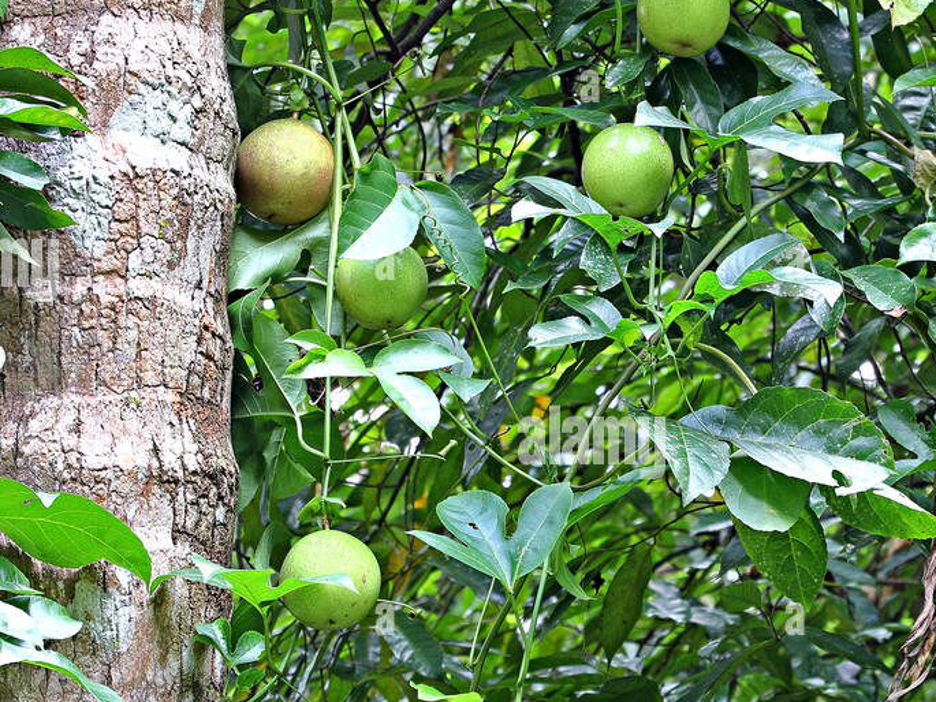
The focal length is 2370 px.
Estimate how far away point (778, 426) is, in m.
1.59
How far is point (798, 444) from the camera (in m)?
1.58
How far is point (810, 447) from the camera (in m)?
1.58
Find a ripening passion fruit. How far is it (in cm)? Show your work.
Position in the image: (283, 171)
Edges: (276, 223), (293, 118)
Apparent size = sqrt((293 - 276)**2 + (223 - 118)**2) = 106 px
Physical size ~ 7.4 cm
Depth = focal length * physical size / apparent size = 2370 * 7.4 / 106 = 165.5 cm
